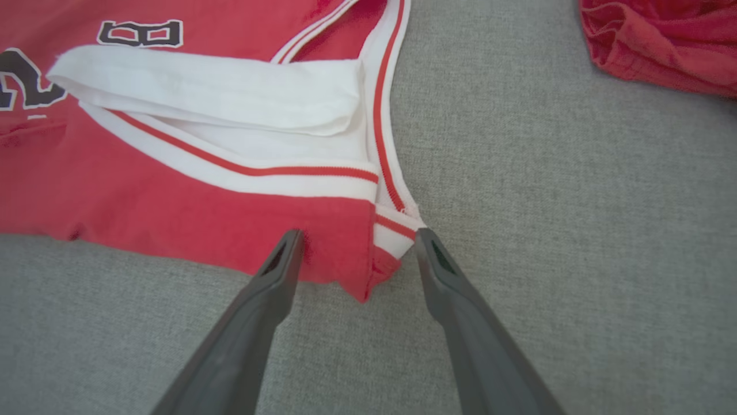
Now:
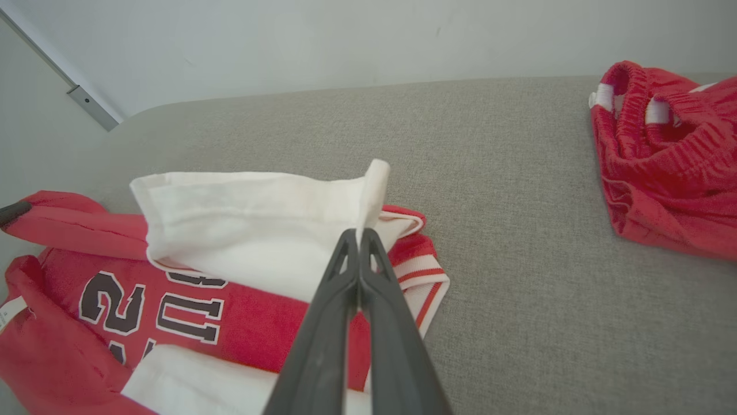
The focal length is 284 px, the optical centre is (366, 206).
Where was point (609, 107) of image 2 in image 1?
out of view
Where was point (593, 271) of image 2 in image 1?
[573, 108]
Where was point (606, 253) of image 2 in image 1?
[585, 89]
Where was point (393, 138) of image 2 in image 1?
out of view
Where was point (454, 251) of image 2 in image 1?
[416, 96]
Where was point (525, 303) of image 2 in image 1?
[500, 145]
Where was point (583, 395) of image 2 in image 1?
[562, 232]
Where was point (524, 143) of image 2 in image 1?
out of view
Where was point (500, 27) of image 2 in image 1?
out of view
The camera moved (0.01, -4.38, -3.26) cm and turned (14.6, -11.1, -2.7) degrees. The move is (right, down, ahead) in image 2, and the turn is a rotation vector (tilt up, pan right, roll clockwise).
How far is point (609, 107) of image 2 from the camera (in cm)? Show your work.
Same point in image 1: out of view, so can't triangulate
Depth by eye ≈ 19.5 cm
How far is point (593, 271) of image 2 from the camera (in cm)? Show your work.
Same point in image 1: (573, 108)
Lens distortion: small
With the camera's turn undone = (573, 108) rotated by (-14.6, 11.1, 2.7) degrees = (660, 186)
Shift in y = 186 - 271 = -85 px
Pixels from centre = 186 - 206 = -20 px
Depth = (focal length * move down - pixels from centre * move ahead) / shift = (284 * (-4.38) - (-20) * (-3.26)) / (-85) = (-1243.92 - 65.2) / (-85) = -1309.12 / (-85) = 15.4 cm
